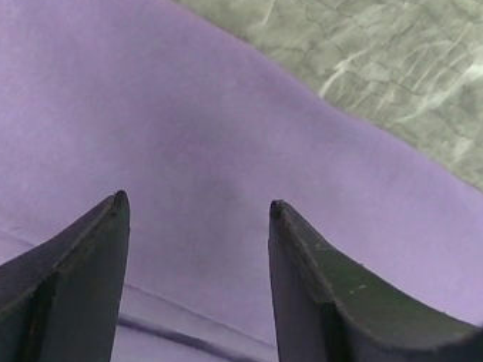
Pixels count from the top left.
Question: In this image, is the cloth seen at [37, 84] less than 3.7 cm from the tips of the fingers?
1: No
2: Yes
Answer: 1: No

